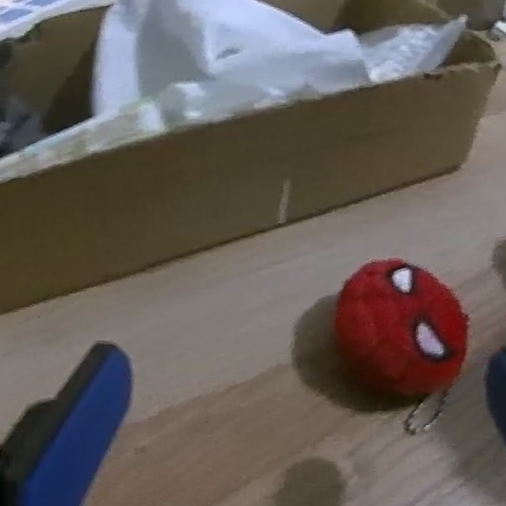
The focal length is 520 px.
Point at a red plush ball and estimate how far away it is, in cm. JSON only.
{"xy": [402, 336], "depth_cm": 15.4}
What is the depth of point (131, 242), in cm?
18.6
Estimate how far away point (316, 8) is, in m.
0.295
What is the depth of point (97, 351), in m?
0.106
